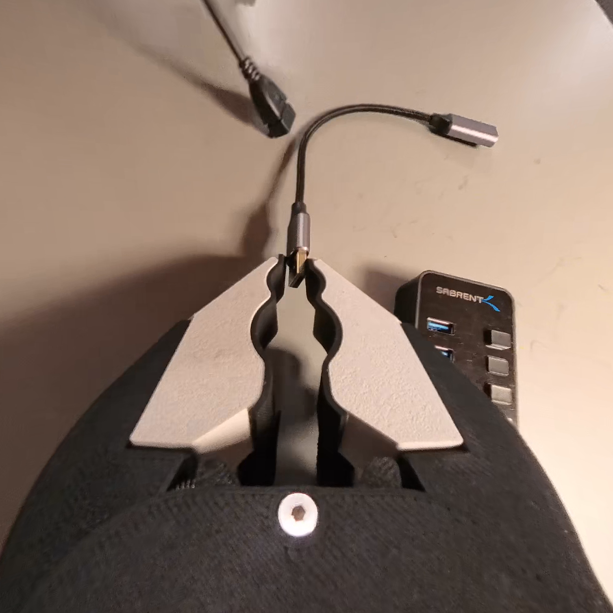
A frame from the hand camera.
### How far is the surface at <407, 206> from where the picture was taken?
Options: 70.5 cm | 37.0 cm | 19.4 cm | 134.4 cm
19.4 cm

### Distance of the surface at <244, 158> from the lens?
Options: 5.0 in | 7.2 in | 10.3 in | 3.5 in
7.2 in

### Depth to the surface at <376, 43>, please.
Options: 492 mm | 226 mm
226 mm

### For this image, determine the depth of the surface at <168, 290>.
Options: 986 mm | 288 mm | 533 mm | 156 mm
156 mm

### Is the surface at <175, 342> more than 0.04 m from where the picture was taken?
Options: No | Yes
Yes

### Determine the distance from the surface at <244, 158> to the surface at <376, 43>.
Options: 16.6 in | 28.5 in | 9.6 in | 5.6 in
5.6 in

